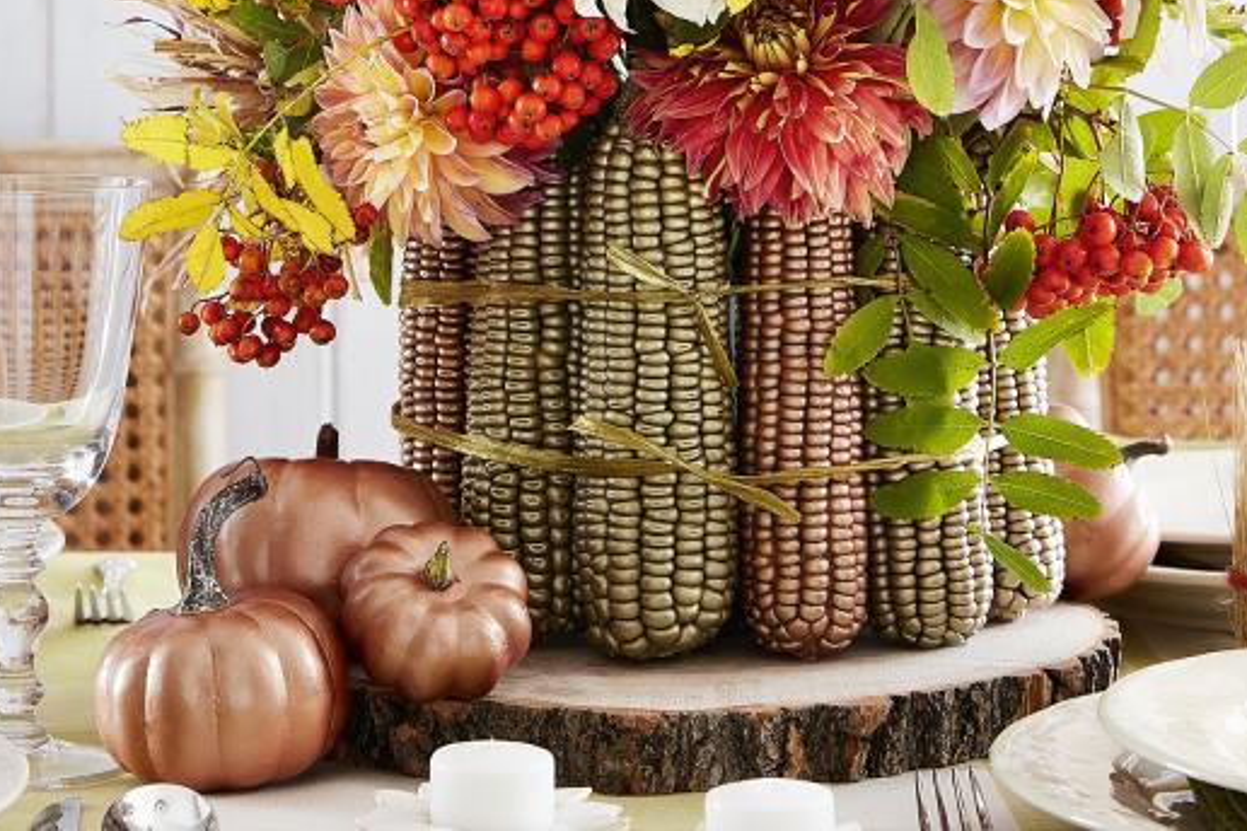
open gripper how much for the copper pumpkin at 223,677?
8 centimetres
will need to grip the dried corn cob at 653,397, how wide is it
5 centimetres
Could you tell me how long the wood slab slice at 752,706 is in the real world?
27 centimetres
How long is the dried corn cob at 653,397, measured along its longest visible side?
18 centimetres
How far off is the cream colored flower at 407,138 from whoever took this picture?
123 centimetres
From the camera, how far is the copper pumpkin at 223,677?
118 centimetres
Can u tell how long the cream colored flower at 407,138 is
9 centimetres
